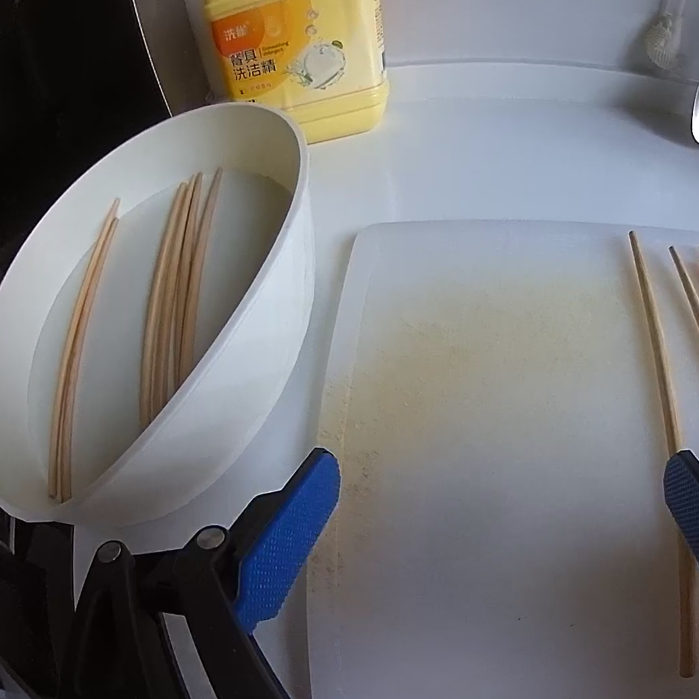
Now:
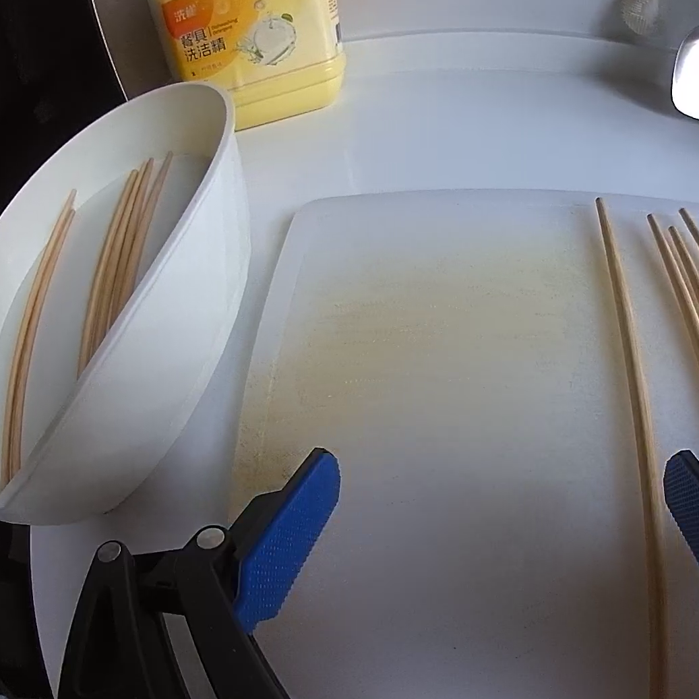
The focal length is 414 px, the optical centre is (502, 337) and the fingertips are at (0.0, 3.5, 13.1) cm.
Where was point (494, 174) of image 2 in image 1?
[536, 205]
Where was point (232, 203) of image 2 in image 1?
[308, 228]
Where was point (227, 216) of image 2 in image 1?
[306, 240]
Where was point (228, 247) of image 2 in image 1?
[305, 267]
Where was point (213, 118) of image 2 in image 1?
[269, 139]
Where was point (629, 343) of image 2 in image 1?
[661, 362]
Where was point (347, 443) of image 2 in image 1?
[418, 449]
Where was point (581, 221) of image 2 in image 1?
[617, 253]
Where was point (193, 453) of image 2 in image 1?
[265, 457]
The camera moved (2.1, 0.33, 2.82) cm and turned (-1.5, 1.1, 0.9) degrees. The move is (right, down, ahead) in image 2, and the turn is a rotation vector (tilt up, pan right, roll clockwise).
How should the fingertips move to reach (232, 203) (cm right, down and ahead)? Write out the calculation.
In image 1: (308, 228)
Lens distortion: too large to triangulate
Depth ≈ 14.6 cm
Right of the camera ≈ -11.8 cm
Down from the camera ≈ -5.9 cm
From the fingertips = (right, down, depth) − fingertips = (-11.8, -5.9, 14.6) − (0.0, 3.5, 13.1) = (-11.8, -9.4, 1.5) cm
Between the fingers? no
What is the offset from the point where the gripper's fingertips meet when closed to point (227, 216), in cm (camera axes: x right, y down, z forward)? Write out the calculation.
In image 1: (306, 240)
Lens distortion: too large to triangulate
Depth ≈ 14.1 cm
Right of the camera ≈ -11.6 cm
Down from the camera ≈ -5.1 cm
From the fingertips = (right, down, depth) − fingertips = (-11.6, -5.1, 14.1) − (0.0, 3.5, 13.1) = (-11.6, -8.6, 1.0) cm
Between the fingers? no
